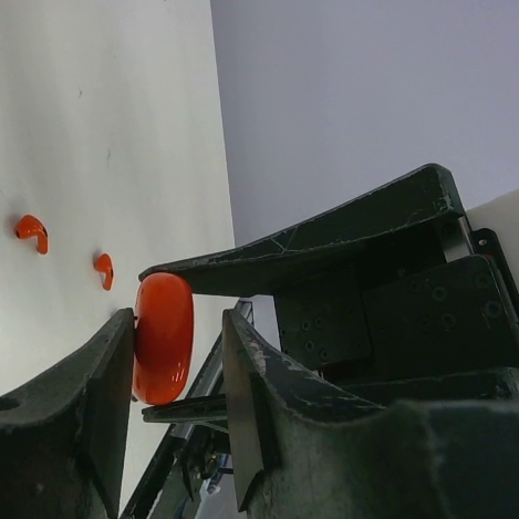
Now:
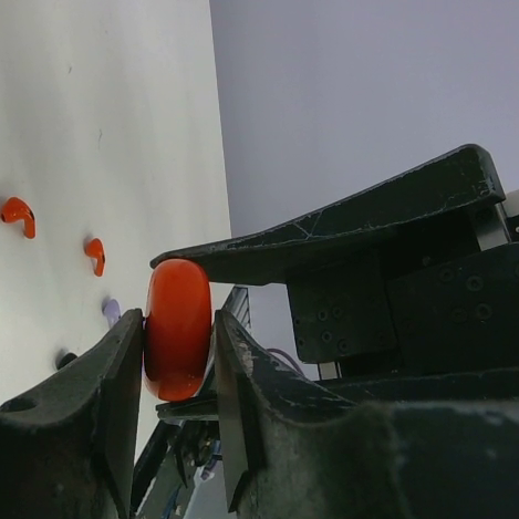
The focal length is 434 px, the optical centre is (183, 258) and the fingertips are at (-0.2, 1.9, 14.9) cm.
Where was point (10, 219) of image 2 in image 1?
[24, 236]
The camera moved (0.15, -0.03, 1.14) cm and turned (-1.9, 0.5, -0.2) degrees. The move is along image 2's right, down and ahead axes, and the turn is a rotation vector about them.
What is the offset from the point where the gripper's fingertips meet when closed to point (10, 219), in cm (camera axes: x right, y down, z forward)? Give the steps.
In image 1: (24, 236)
Lens distortion: small
With the camera's turn undone = (24, 236) rotated by (1.9, -0.5, 0.2) degrees = (19, 221)
Disparity in x = 19 - 10 = 9 px, too small to triangulate
Depth ≈ 25.4 cm
Right of the camera = (x - centre x) × depth / focal length = (10 - 183) × 25.4 / 434 = -10.1 cm
Down from the camera = (y - centre y) × depth / focal length = (219 - 258) × 25.4 / 434 = -2.3 cm
Offset = (right, down, depth) - fingertips = (-10.1, -2.3, 25.4) - (-0.2, 1.9, 14.9) = (-9.9, -4.2, 10.5) cm
Between the fingers? no
